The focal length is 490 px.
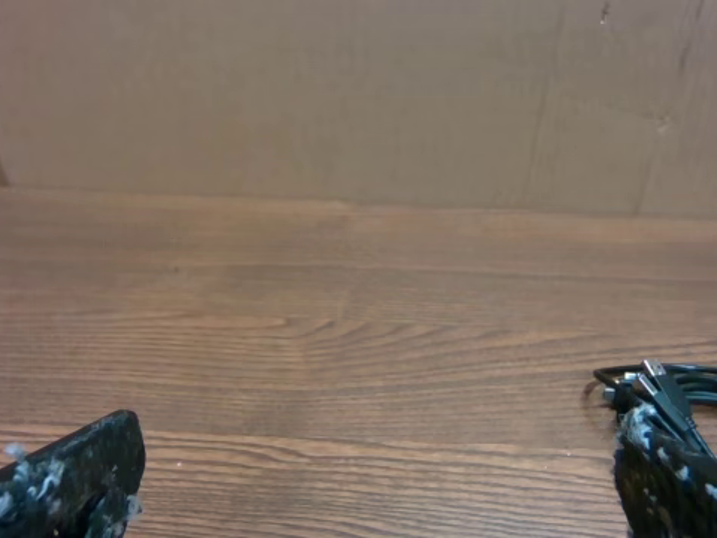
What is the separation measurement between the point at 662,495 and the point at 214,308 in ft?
1.271

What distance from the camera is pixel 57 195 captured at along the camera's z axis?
64.0 centimetres

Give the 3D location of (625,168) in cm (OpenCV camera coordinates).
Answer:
(32.9, -12.5, 57.8)

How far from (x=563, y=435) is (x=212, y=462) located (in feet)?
0.714

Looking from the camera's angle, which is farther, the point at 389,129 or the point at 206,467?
the point at 389,129

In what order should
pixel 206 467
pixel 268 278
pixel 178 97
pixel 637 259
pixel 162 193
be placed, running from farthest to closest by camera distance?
pixel 162 193
pixel 178 97
pixel 637 259
pixel 268 278
pixel 206 467

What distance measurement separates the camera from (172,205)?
615mm

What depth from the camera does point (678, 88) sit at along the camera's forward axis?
52.8cm

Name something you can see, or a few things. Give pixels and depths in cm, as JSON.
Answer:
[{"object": "plain cardboard wall", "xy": [354, 90], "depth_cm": 56.3}]

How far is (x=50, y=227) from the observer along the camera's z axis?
55.9 centimetres

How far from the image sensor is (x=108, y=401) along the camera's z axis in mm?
332

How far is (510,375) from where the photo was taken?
35.0cm

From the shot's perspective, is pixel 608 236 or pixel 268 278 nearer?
pixel 268 278

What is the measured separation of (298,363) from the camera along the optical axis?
36.3 centimetres

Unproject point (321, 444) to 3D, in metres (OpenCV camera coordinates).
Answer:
(-0.022, 0.108, 0.299)

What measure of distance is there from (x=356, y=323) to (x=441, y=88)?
0.307m

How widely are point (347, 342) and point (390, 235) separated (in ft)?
0.634

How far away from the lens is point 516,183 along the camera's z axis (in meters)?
0.598
